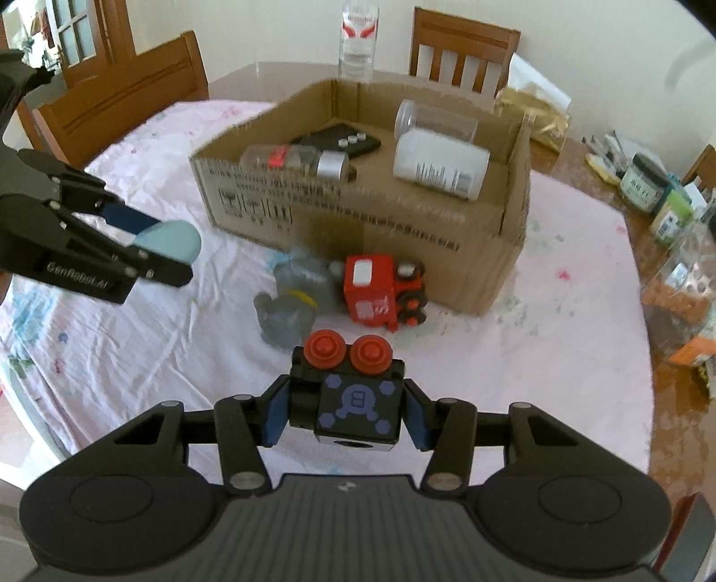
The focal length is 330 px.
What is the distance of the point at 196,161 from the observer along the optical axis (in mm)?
220

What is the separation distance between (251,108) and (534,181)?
0.423 metres

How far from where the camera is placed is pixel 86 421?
177 mm

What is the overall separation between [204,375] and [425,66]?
1.282 metres

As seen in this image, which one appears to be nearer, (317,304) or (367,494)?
(367,494)

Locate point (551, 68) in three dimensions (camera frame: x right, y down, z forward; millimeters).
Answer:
(744, -874, 810)

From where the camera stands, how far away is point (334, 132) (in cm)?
34.7

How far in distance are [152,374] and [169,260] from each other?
0.283 ft

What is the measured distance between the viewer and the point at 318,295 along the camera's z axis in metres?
0.207

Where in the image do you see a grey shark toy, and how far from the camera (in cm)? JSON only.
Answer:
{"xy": [287, 309], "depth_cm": 19.5}

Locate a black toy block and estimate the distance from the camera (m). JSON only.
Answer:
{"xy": [354, 403], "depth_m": 0.123}

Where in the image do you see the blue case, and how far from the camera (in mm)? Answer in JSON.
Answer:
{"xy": [172, 240], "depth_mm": 194}

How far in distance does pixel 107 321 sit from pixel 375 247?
0.225 metres

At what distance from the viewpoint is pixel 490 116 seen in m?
0.312

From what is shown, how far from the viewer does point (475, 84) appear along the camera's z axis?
95.8cm

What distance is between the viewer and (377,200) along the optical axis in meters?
0.188

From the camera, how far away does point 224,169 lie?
21.8 centimetres

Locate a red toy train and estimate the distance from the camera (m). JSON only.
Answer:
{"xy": [381, 293], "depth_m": 0.193}

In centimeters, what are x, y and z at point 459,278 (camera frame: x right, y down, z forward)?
(7.2, -1.9, 20.7)

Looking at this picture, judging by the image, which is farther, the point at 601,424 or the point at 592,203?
the point at 592,203

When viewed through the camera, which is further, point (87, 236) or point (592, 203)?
point (592, 203)

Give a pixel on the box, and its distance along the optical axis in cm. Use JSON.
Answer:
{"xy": [358, 215], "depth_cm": 20.3}
